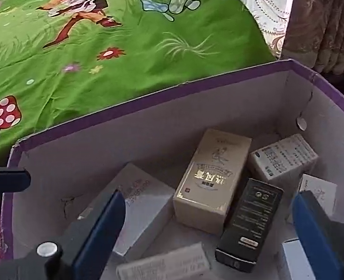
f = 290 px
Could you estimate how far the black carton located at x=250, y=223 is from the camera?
About 25.2 cm.
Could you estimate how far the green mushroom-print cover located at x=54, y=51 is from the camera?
About 36.1 cm.
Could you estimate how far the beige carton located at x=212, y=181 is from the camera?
About 27.1 cm.
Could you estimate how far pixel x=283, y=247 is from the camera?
About 23.1 cm.
